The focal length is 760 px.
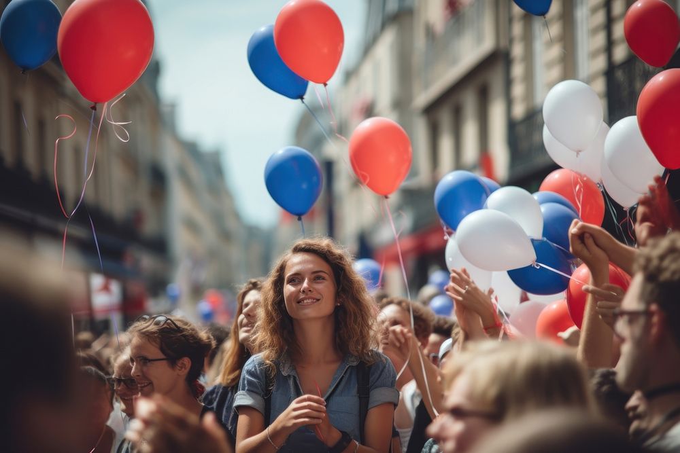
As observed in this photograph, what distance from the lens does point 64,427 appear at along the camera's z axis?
130 cm

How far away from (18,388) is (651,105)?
332 centimetres

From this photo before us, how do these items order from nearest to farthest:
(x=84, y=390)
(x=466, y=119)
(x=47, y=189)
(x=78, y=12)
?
(x=84, y=390)
(x=78, y=12)
(x=47, y=189)
(x=466, y=119)

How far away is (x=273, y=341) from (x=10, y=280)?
6.57 feet

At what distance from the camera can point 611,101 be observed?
9.62 meters

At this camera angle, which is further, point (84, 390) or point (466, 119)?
point (466, 119)

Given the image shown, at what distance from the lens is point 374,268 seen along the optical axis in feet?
23.5

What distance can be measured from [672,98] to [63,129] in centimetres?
1608

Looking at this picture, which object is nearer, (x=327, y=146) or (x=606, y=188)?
(x=606, y=188)

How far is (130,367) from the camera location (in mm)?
3580

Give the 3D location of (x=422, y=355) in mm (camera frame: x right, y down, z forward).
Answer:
(373, 583, 3426)

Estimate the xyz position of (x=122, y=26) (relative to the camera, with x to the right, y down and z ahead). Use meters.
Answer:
(-1.20, -1.10, 4.17)

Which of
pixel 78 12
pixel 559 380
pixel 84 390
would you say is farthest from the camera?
pixel 78 12

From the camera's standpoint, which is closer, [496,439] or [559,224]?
[496,439]

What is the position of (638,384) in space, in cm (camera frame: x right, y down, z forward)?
(75, 40, 191)

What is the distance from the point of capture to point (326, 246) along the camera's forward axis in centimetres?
337

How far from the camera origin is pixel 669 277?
1876 millimetres

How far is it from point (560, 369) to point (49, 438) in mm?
1038

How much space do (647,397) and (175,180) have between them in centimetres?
4343

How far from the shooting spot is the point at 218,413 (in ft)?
11.9

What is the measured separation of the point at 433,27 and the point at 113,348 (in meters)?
15.6

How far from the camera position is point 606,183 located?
455cm

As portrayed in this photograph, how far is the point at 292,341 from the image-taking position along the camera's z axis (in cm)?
322
